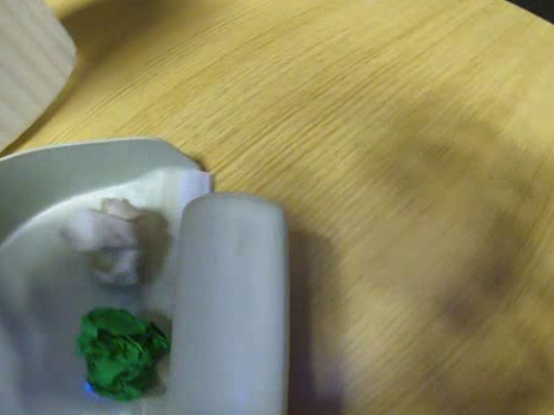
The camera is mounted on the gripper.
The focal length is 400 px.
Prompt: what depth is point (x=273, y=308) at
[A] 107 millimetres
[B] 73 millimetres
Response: A

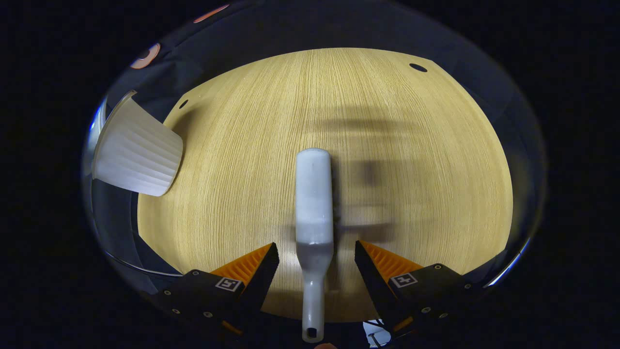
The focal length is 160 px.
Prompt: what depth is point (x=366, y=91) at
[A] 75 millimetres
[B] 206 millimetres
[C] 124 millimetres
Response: B

